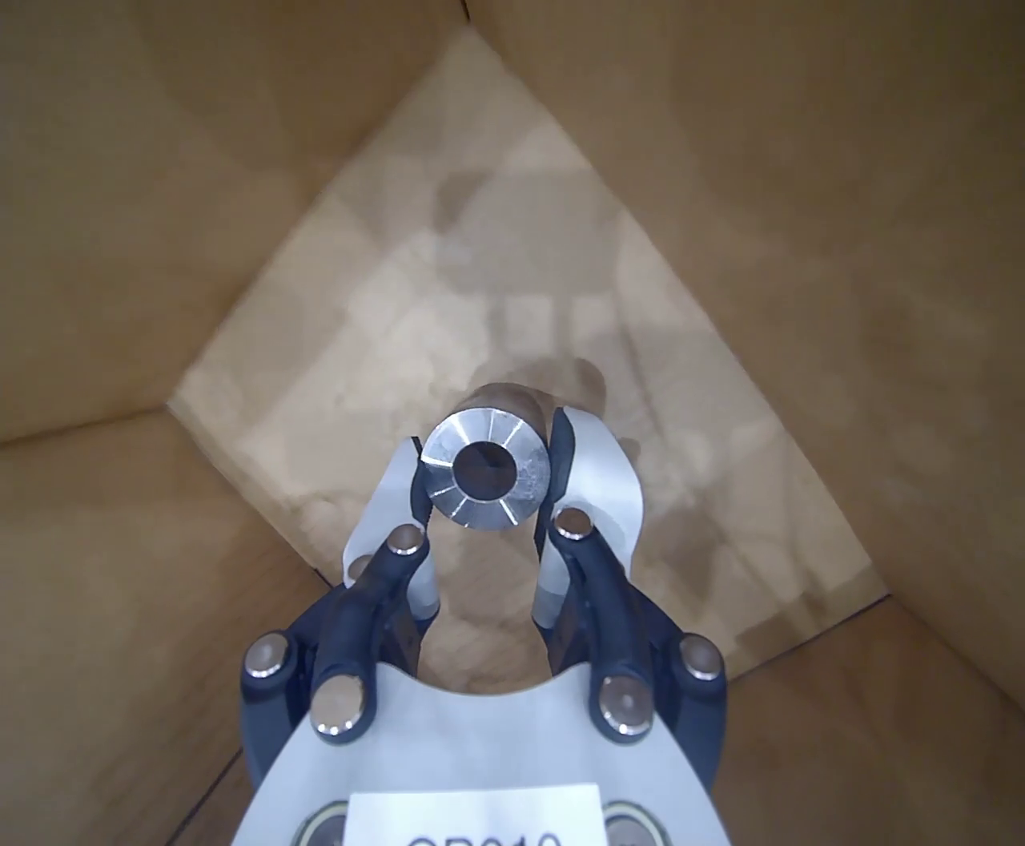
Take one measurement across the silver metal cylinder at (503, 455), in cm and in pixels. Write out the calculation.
Physical size ≈ 3.6 cm
Edges: (423, 464), (547, 451)
Apparent size = sqrt((547 - 423)^2 + (464 - 451)^2) = 125 px
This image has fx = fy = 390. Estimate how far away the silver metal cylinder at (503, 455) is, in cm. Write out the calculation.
Distance from the camera = focal length * physical size / apparent size = 390 * 3.6 / 125 = 11.2 cm
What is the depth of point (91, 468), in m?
0.159
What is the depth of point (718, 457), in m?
0.157
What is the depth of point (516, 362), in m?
0.161
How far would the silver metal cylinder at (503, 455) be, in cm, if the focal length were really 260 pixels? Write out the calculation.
Distance from the camera = focal length * physical size / apparent size = 260 * 3.6 / 125 = 7.5 cm
